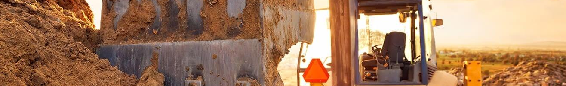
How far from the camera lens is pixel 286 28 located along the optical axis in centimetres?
426

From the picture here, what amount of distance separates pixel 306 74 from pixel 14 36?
227 cm

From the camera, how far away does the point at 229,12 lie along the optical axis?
12.9ft

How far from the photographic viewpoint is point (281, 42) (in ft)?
13.6

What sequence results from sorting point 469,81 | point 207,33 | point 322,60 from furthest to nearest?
point 322,60 > point 469,81 > point 207,33

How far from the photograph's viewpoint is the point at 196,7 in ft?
13.4

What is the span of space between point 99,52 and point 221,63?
1.09m

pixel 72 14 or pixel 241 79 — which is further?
pixel 72 14

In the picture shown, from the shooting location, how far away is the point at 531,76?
49.3 feet

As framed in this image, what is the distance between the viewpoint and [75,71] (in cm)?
378

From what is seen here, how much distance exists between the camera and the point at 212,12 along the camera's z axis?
4.00m

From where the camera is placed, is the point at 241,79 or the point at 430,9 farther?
the point at 430,9

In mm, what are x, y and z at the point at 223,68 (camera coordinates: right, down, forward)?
(-380, 160, 3824)

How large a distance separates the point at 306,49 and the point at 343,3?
3.67 meters

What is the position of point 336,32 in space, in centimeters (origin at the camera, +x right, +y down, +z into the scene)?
(30, -6, 332)

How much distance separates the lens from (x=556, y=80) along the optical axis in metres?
14.3

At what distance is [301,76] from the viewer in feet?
24.6

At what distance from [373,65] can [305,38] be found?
85.9 inches

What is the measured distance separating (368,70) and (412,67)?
594mm

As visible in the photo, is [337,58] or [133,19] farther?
[133,19]

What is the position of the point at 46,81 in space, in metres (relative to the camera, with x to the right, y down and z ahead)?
(-1.41, 0.23, 3.48)

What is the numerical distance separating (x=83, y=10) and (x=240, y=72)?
188 cm

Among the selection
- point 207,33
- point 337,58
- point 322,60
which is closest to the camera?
point 337,58
